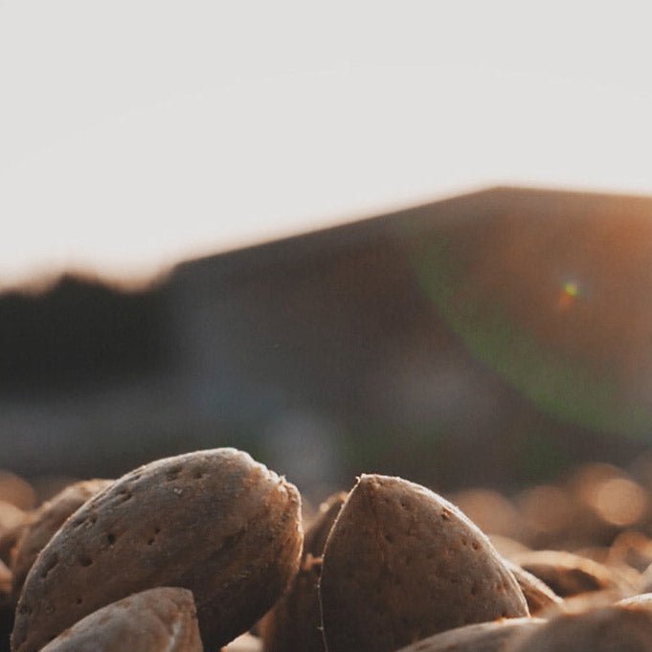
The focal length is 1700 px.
Test: the pitted almond shell seen at (170, 547) width greater than 0.9 cm? Format: JSON
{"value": true}
the depth at the pitted almond shell seen at (170, 547) (cm)? Format: JSON
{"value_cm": 17.4}
